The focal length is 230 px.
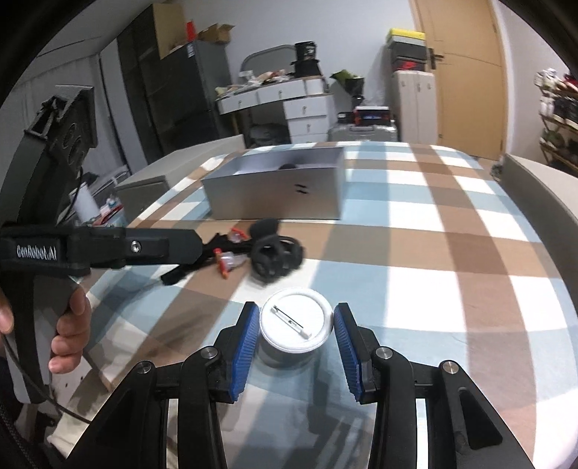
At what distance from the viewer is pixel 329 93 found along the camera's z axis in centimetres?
161.5

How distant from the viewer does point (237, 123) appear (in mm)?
2006

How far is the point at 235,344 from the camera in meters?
0.080

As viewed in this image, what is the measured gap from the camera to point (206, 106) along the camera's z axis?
5.792 ft

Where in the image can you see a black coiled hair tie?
(277, 257)

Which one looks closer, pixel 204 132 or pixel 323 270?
pixel 323 270

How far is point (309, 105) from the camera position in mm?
1562

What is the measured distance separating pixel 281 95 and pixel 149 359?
6.067 feet

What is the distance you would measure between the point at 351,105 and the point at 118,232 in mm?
2136

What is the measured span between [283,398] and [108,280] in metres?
0.298

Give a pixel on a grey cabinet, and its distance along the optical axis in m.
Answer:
[143, 194], 0.597 m

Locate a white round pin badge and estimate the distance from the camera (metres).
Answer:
(295, 326), 0.118 metres

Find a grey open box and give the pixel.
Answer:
(280,194)

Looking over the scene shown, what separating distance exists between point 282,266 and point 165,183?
1.583 ft

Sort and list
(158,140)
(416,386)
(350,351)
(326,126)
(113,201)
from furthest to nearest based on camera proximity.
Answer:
(158,140) > (326,126) > (113,201) > (350,351) > (416,386)

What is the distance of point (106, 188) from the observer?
131.0 cm

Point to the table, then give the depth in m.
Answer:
(459, 251), 0.179 m

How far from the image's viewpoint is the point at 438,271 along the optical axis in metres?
0.167

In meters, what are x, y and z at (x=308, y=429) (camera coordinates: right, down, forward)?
(0.010, 0.108, 0.092)

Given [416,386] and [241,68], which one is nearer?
[416,386]

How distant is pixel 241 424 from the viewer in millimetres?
99

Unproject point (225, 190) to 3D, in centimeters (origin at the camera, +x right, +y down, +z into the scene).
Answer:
(-8.2, -5.7, 28.7)
